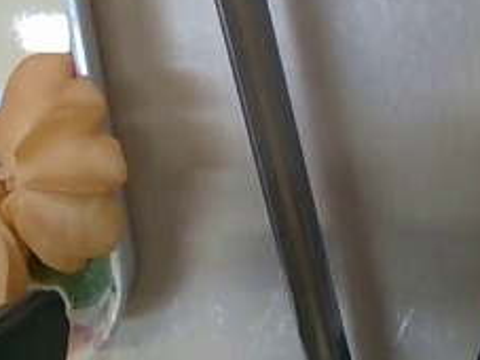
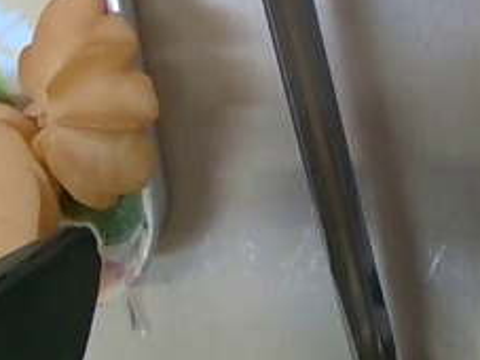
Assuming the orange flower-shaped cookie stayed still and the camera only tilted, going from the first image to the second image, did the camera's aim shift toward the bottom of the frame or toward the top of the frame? Toward the bottom of the frame
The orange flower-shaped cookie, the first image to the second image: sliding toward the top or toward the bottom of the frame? Toward the top
